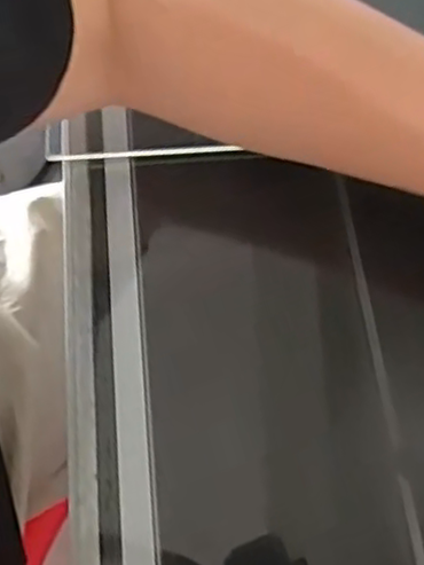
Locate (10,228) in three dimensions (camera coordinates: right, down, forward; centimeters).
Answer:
(-13.4, -3.8, 51.5)

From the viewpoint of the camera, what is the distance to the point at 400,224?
1.219 feet

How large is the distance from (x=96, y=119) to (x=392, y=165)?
12.7 centimetres

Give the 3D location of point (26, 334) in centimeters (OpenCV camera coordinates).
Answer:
(-11.2, 2.9, 48.1)

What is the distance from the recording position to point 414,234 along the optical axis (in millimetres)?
373

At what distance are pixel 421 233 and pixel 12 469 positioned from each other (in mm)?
279

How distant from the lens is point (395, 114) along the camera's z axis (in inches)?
9.97

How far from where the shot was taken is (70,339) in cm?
31.2

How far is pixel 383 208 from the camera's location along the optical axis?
0.368 m

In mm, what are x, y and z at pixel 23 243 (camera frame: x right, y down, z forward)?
(-123, -27, 505)

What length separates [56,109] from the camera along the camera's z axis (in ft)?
0.954

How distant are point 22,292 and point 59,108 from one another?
22.0cm

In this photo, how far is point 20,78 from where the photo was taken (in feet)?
0.761

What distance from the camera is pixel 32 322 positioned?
1.584ft

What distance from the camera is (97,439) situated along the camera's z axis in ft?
0.980

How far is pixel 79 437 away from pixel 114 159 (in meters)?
0.119
